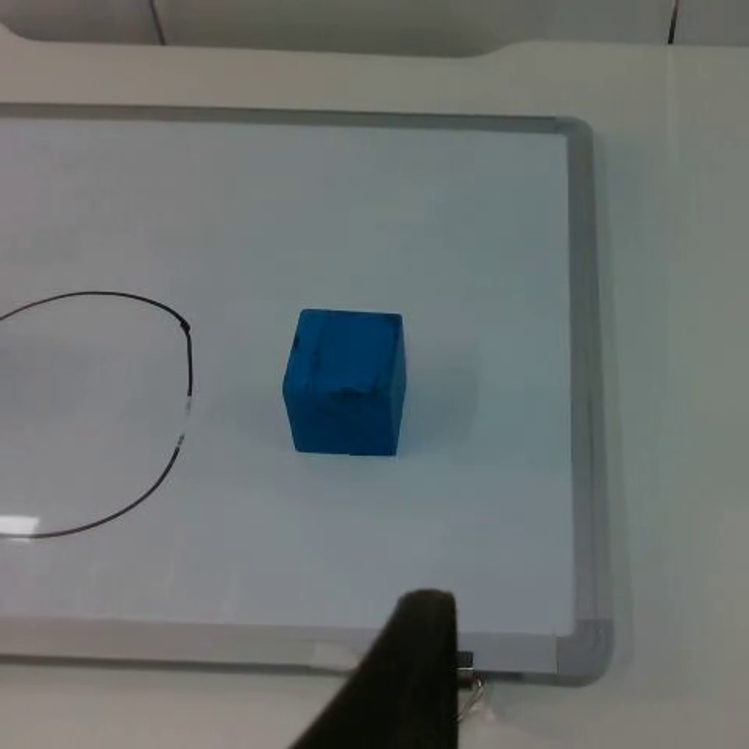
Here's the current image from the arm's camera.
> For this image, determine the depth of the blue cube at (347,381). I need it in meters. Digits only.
0.426
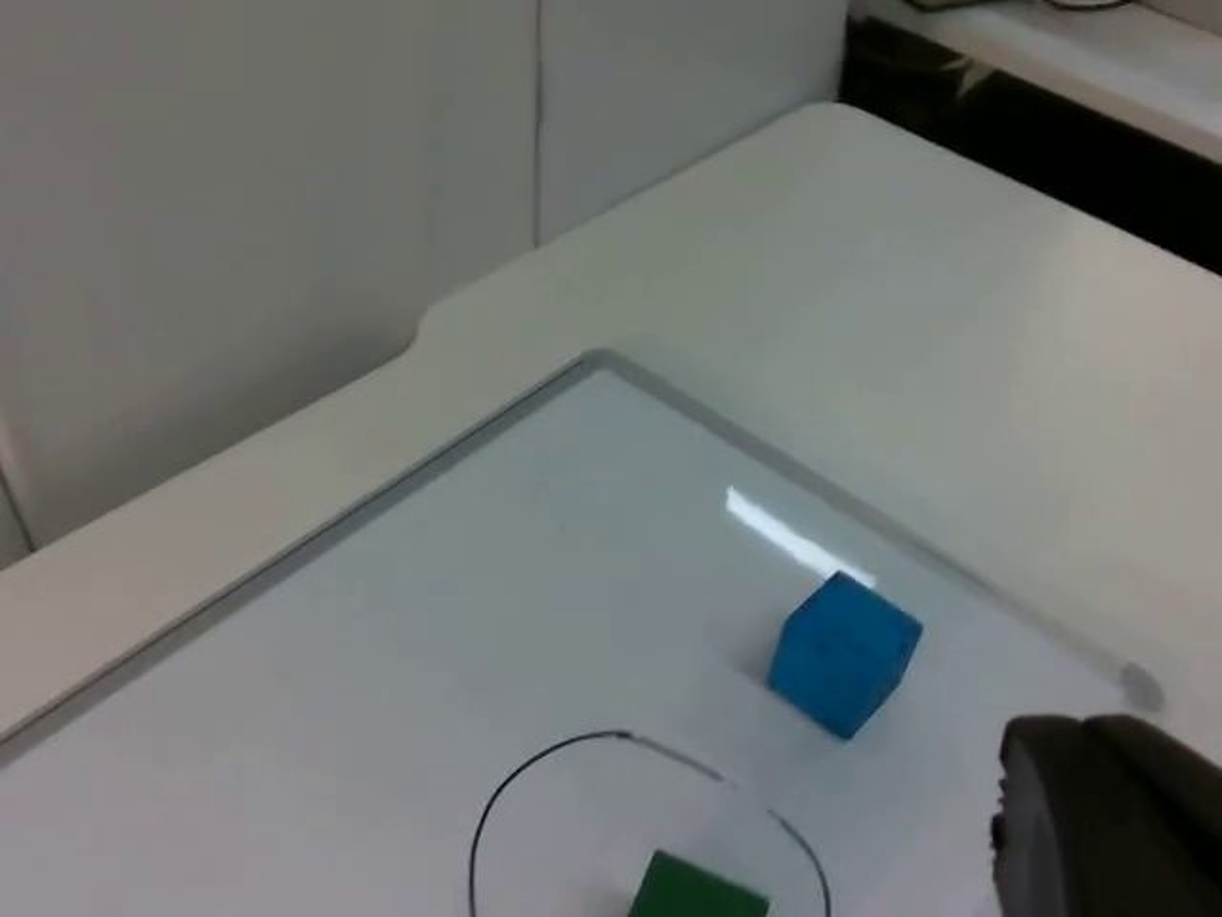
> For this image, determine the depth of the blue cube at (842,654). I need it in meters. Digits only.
0.547
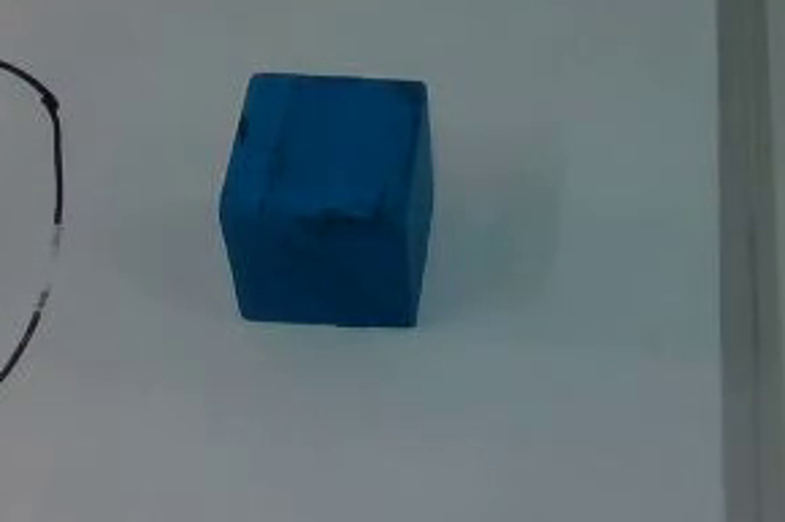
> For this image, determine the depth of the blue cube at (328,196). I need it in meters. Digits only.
0.427
